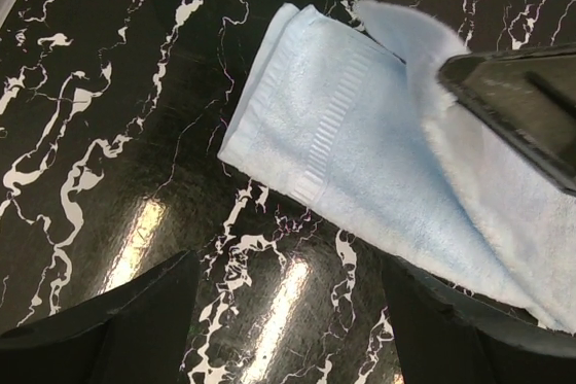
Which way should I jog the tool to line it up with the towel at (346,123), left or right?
Right.
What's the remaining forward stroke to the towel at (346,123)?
20.0 cm.
